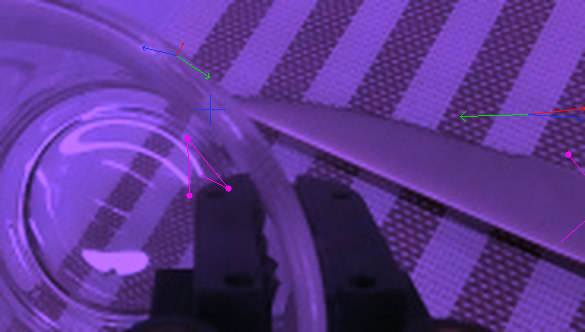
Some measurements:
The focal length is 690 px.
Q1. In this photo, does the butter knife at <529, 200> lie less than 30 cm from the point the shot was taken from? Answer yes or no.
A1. yes

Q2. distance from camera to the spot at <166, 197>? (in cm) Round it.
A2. 16

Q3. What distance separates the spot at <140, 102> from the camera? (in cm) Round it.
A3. 16

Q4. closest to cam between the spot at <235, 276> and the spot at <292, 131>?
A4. spot at <235, 276>

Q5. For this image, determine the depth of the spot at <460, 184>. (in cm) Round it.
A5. 17

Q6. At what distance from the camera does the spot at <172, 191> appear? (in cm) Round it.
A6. 16

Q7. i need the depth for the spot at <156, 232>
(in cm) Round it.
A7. 16

